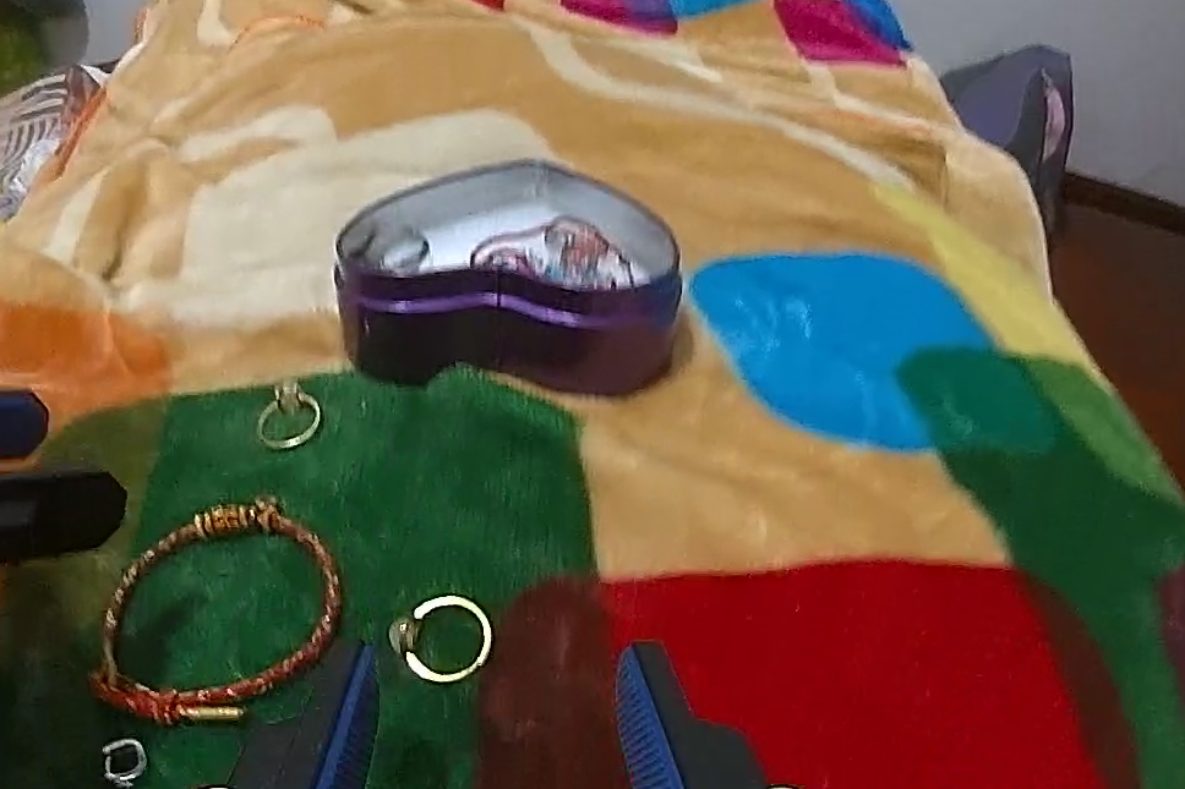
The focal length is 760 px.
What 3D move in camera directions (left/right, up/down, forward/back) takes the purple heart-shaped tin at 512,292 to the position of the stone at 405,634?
0.024 m to the left, 0.082 m down, 0.037 m back.
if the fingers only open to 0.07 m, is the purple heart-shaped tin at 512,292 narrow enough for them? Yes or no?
No.
